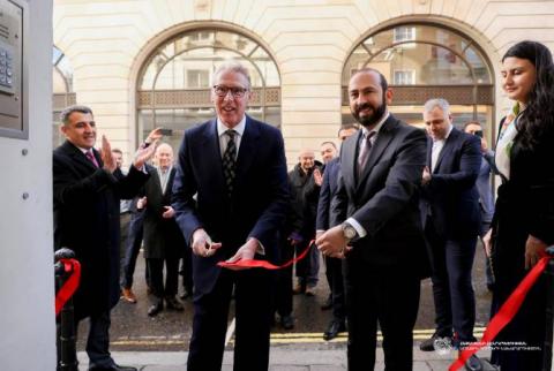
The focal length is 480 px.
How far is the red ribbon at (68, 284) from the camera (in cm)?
240.4
